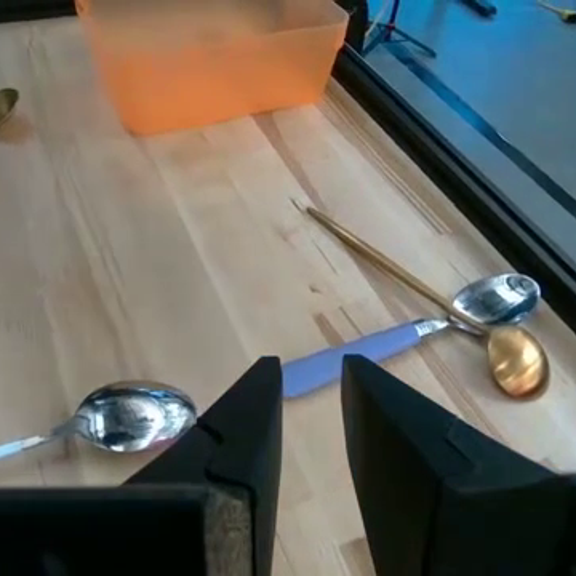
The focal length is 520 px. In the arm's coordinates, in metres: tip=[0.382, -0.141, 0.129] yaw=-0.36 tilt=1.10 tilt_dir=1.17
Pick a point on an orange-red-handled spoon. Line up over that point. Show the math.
Orange-red-handled spoon: at (127, 421)
Going straight down, the gripper lands at: (263, 561)
Gap right in the picture ≈ -0.064 m
Gap up in the picture ≈ 0.055 m
Picture right, in the arm's axes = (cos(yaw), sin(yaw)) = (cos(-0.36), sin(-0.36)) = (0.936, -0.352)
Picture up, in the arm's axes = (-sin(yaw), cos(yaw)) = (0.352, 0.936)
Move = gap right · picture right + gap up · picture up = -0.064 · (0.936, -0.352) + 0.055 · (0.352, 0.936) = (-0.041, 0.074) m
Target = tip + move = (0.382, -0.141) + (-0.041, 0.074) = (0.341, -0.067) m
Length of the move = √((-0.041)² + 0.074²) = 0.085 m
Lined up before the move (within 0.02 m)? 0.085 ≥ 0.02, so no
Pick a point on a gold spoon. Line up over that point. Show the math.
Gold spoon: at (511, 360)
Going straight down, the gripper lands at: (263, 561)
Gap right in the picture ≈ 0.129 m
Gap up in the picture ≈ 0.095 m
Picture right, in the arm's axes = (cos(yaw), sin(yaw)) = (cos(-0.36), sin(-0.36)) = (0.936, -0.352)
Picture up, in the arm's axes = (-sin(yaw), cos(yaw)) = (0.352, 0.936)
Move = gap right · picture right + gap up · picture up = 0.129 · (0.936, -0.352) + 0.095 · (0.352, 0.936) = (0.154, 0.044) m
Target = tip + move = (0.382, -0.141) + (0.154, 0.044) = (0.536, -0.097) m
Length of the move = √(0.154² + 0.044²) = 0.160 m
Lined up before the move (within 0.02 m)? 0.160 ≥ 0.02, so no
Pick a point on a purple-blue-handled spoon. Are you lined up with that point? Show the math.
Purple-blue-handled spoon: at (383, 340)
Going straight down, the gripper lands at: (263, 561)
Gap right in the picture ≈ 0.063 m
Gap up in the picture ≈ 0.108 m
Picture right, in the arm's axes = (cos(yaw), sin(yaw)) = (cos(-0.36), sin(-0.36)) = (0.936, -0.352)
Picture up, in the arm's axes = (-sin(yaw), cos(yaw)) = (0.352, 0.936)
Move = gap right · picture right + gap up · picture up = 0.063 · (0.936, -0.352) + 0.108 · (0.352, 0.936) = (0.097, 0.079) m
Target = tip + move = (0.382, -0.141) + (0.097, 0.079) = (0.479, -0.062) m
Length of the move = √(0.097² + 0.079²) = 0.125 m
Lined up (within 0.02 m)? 0.125 ≥ 0.02, so no
